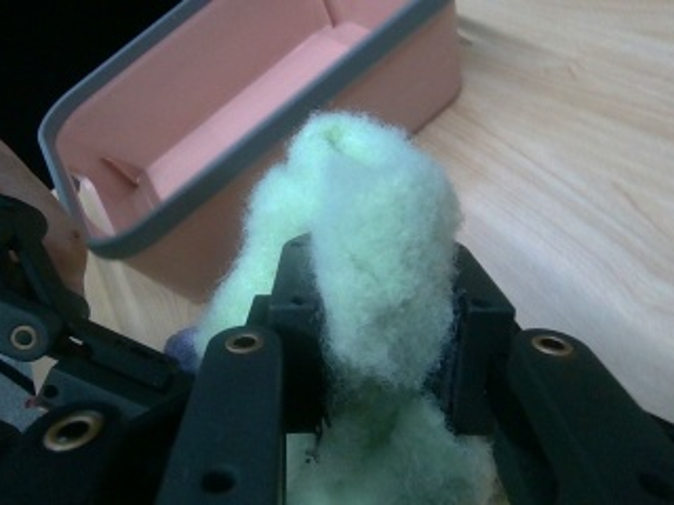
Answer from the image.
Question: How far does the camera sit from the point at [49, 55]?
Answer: The depth is 0.468 m.

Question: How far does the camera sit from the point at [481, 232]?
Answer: The depth is 0.257 m.

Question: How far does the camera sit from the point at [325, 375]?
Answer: The depth is 0.077 m.

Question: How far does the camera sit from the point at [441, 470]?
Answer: The depth is 0.078 m.

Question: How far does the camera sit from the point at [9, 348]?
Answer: The depth is 0.088 m.

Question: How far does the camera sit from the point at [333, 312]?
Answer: The depth is 0.074 m.

